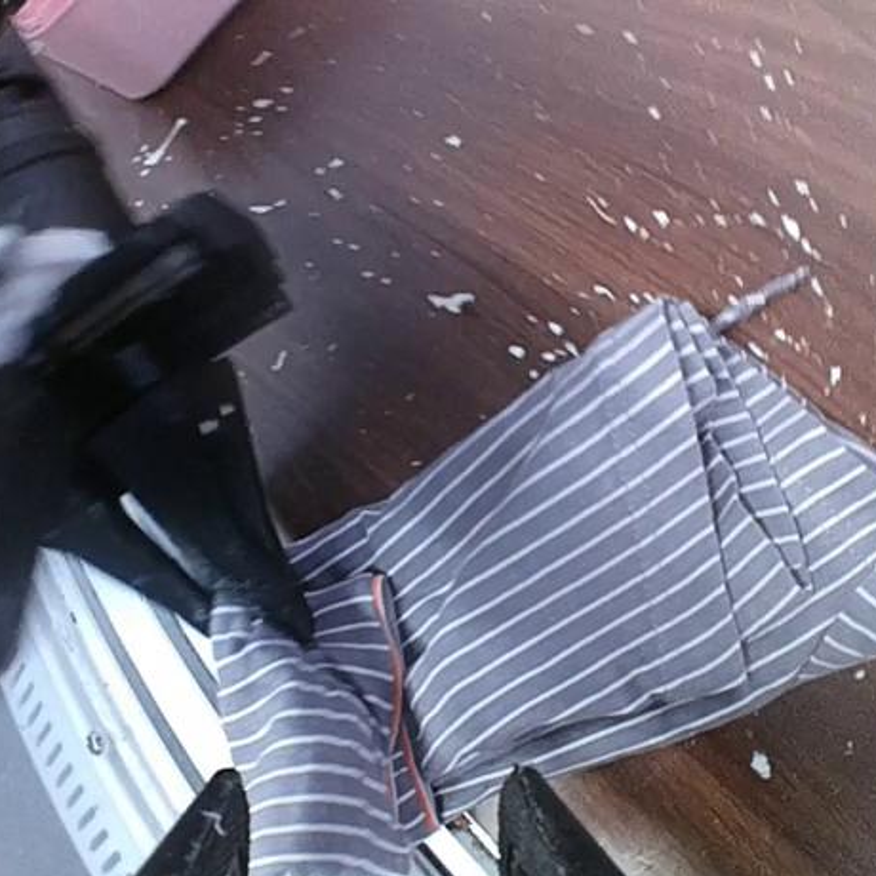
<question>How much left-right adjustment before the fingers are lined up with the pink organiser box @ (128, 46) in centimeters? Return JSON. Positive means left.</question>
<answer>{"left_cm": 13.0}</answer>
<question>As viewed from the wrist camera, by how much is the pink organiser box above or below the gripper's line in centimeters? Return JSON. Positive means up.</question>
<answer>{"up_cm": 17.6}</answer>
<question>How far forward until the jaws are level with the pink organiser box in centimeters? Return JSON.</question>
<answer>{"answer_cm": 29.2}</answer>
